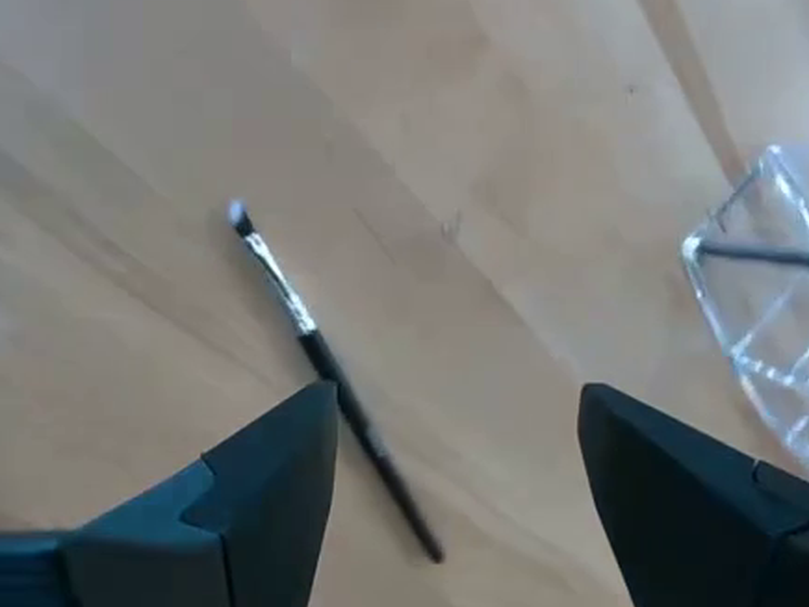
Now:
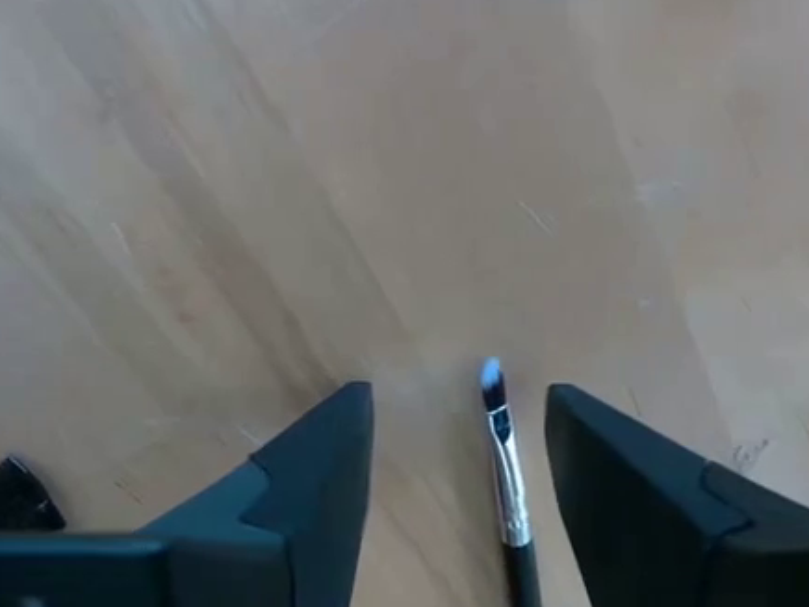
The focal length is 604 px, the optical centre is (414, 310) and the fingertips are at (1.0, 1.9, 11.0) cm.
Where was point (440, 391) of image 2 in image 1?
[203, 233]
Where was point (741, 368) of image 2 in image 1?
[418, 163]
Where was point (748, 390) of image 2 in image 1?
[433, 176]
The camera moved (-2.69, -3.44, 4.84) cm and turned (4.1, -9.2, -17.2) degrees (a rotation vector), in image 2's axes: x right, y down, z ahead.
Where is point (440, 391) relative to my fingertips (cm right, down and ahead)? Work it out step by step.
In image 1: (203, 233)
Lens distortion: small
Corrected for the turn = (203, 233) rotated by (-4.1, 9.2, 17.2) degrees = (331, 236)
Disparity in y = 236 - 391 = -155 px
Pixels from centre = 236 - 310 = -74 px
Depth = (focal length * move down - pixels from centre * move ahead) / disparity = (604 * (-3.44) - (-74) * 4.84) / (-155) = (-2077.76 - (-358.16)) / (-155) = -1719.6 / (-155) = 11.1 cm
Right of the camera = (x - centre x) * depth / focal length = (440 - 414) * 11.1 / 604 = 0.5 cm
Down from the camera = (y - centre y) * depth / focal length = (391 - 310) * 11.1 / 604 = 1.5 cm
From the fingertips = (right, down, depth) - fingertips = (0.5, 1.5, 11.1) - (1.0, 1.9, 11.0) = (-0.5, -0.4, 0.1) cm
Between the fingers? yes
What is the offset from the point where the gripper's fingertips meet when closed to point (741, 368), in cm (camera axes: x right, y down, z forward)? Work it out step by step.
In image 1: (418, 163)
Lens distortion: small
Corrected for the turn = (418, 163) rotated by (-4.1, 9.2, 17.2) degrees = (551, 227)
Disparity in x = 551 - 741 = -190 px
Pixels from centre = 551 - 414 = 137 px
Depth = (focal length * move right - pixels from centre * move ahead) / disparity = (604 * (-2.69) - 137 * 4.84) / (-190) = (-1624.76 - 663.08) / (-190) = -2287.84 / (-190) = 12.0 cm
Right of the camera = (x - centre x) * depth / focal length = (741 - 414) * 12.0 / 604 = 6.5 cm
Down from the camera = (y - centre y) * depth / focal length = (368 - 310) * 12.0 / 604 = 1.2 cm
From the fingertips = (right, down, depth) - fingertips = (6.5, 1.2, 12.0) - (1.0, 1.9, 11.0) = (5.5, -0.7, 1.0) cm
Between the fingers? no
